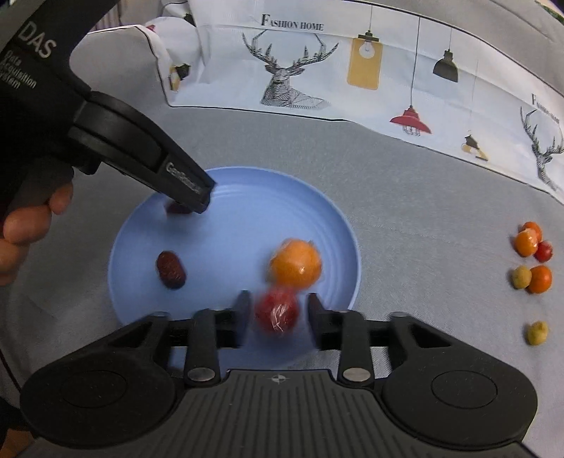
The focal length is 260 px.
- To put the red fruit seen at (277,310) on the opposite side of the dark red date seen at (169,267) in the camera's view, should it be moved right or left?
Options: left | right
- left
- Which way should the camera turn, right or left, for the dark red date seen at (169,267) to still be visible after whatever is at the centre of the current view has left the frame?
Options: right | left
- left
